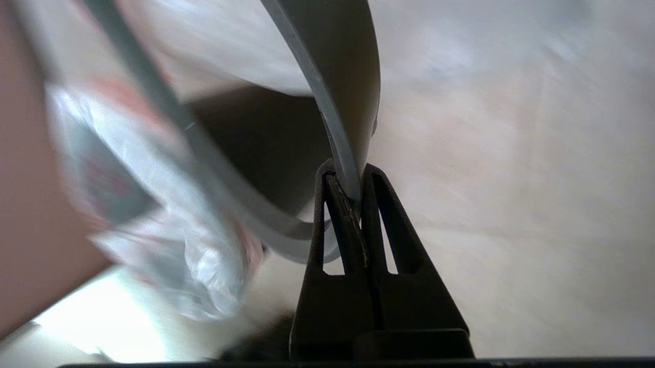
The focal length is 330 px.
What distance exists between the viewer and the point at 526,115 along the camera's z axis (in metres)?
0.413

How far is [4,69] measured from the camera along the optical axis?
2.141 ft

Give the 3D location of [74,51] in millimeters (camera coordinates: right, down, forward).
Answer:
(-539, -283, 689)

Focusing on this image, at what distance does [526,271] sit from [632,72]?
30.5 cm

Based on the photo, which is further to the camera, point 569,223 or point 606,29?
point 569,223

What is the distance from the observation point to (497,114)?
16.79 inches

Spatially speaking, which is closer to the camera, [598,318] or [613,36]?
[613,36]

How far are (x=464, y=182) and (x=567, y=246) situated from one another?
174mm

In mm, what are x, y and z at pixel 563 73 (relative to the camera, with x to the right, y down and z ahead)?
(273, -130, 377)

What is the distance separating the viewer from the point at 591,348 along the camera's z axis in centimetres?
52.3

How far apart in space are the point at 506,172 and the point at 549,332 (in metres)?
0.301

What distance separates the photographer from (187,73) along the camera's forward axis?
1.998ft

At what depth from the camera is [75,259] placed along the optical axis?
2.585 ft

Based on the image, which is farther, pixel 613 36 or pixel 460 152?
pixel 460 152

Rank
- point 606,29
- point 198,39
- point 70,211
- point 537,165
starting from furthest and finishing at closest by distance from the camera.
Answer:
point 70,211
point 198,39
point 537,165
point 606,29

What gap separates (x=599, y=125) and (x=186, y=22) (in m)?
0.623

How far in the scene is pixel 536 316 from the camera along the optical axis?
1.770 feet

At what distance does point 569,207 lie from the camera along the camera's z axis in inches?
17.59

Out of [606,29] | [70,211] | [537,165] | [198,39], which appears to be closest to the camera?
[606,29]

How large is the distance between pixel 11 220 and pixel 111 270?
265 millimetres

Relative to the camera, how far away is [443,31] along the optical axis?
1.332ft

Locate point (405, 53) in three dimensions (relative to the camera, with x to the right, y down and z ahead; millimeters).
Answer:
(102, -176, 437)

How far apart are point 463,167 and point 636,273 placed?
279 millimetres
